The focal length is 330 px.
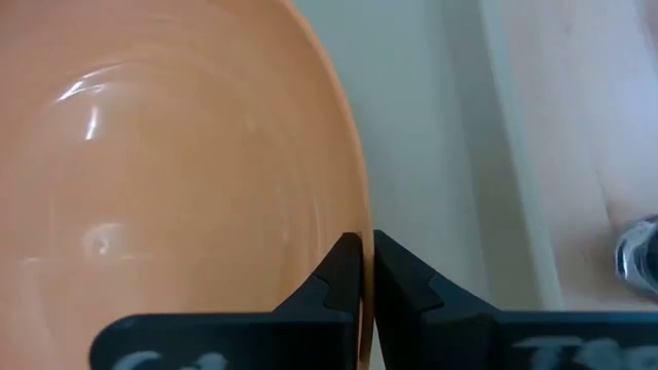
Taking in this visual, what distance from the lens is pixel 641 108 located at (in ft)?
0.588

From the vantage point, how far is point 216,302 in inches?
5.73

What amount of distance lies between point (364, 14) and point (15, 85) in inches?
7.09

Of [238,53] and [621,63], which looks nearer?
[238,53]

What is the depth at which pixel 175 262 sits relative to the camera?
5.91 inches

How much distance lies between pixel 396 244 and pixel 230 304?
87mm

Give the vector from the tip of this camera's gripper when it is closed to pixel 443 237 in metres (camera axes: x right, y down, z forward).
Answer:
(0.045, 0.005, 0.053)

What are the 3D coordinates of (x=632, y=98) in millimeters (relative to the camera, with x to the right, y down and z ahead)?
(165, -50, 181)

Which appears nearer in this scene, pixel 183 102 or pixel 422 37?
pixel 183 102

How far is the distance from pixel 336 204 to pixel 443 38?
0.407ft

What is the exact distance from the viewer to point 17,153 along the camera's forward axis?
0.511 ft

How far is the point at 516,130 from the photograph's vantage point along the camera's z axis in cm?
17.5

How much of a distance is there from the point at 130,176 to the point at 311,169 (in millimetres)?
88

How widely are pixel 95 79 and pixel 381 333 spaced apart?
17.3 cm

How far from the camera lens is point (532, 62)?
18.4 centimetres

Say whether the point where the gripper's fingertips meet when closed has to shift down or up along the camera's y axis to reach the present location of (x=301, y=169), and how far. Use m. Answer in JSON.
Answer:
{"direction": "up", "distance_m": 0.028}

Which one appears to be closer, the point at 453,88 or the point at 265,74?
the point at 265,74

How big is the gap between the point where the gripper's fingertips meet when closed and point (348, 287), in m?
0.042

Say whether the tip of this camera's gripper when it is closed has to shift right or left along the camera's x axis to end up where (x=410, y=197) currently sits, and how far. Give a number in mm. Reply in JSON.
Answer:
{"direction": "right", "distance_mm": 29}

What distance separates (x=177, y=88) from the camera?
0.156m

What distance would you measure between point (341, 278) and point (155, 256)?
115 millimetres

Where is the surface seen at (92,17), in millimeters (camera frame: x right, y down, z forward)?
(-113, -80, 154)

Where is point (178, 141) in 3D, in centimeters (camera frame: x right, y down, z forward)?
(-7.2, -2.2, 15.5)

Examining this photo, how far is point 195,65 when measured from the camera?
0.503 ft

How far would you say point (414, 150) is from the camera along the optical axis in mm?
173
